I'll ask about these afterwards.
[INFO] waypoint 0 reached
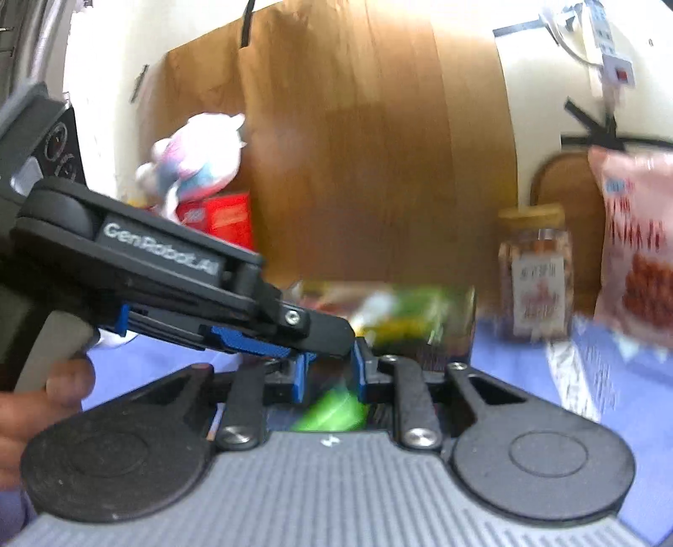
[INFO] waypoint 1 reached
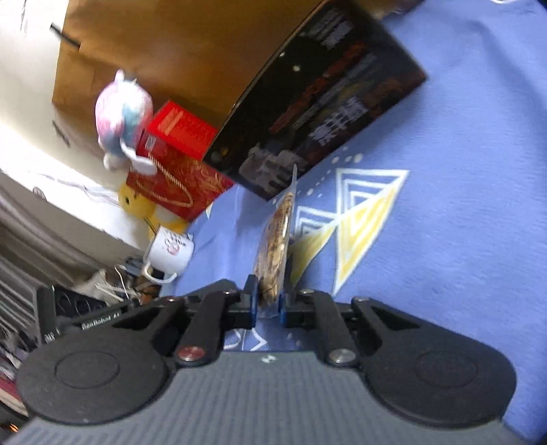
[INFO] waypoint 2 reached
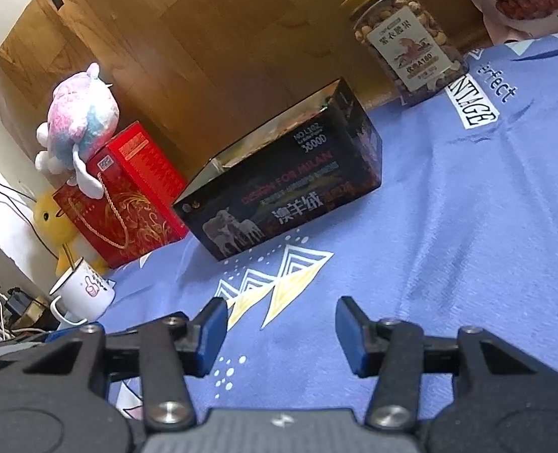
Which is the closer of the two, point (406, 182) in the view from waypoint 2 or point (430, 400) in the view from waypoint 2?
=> Point (430, 400) in the view from waypoint 2.
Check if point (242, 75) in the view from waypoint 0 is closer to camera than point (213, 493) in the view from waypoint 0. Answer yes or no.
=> No.
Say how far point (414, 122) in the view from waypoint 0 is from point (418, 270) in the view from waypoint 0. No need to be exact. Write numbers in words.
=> Twenty-one centimetres.
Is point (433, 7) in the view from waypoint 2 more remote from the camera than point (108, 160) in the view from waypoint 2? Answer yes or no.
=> No.
